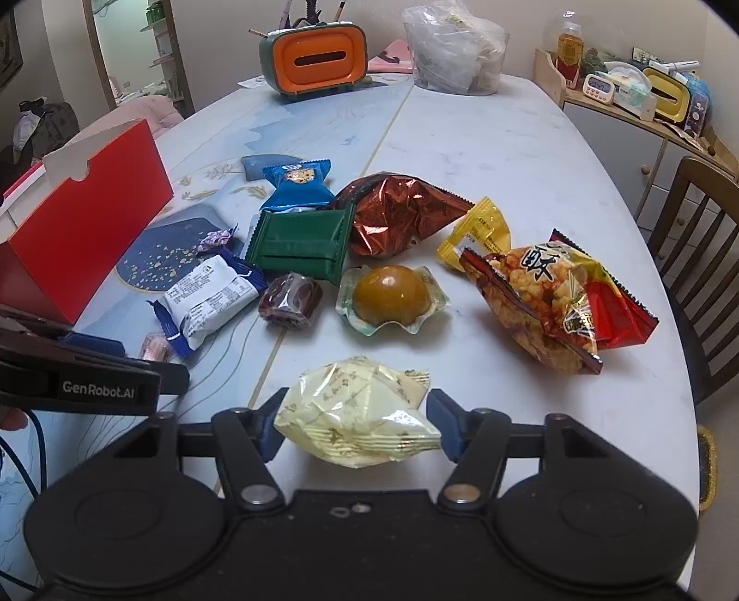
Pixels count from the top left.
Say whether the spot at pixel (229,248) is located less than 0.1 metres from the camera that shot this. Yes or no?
No.

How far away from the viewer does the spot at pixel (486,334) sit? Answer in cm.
Around 20.6 centimetres.

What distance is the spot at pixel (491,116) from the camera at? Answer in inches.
Around 18.5 inches.

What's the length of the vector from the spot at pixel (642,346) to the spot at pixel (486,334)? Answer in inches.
Around 5.0 inches.

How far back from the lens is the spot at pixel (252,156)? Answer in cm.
Around 40.0 centimetres.

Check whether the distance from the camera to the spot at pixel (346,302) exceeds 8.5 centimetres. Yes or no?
Yes.

